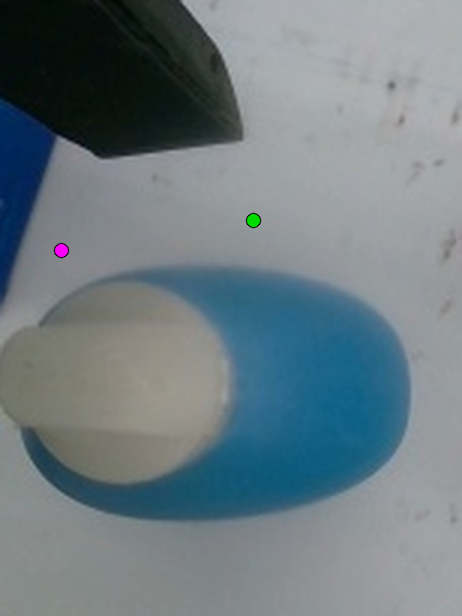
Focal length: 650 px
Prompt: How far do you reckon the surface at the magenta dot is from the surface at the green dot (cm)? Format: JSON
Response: {"answer_cm": 9}

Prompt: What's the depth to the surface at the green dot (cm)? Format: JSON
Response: {"answer_cm": 30}

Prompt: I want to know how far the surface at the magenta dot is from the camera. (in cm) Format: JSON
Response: {"answer_cm": 32}

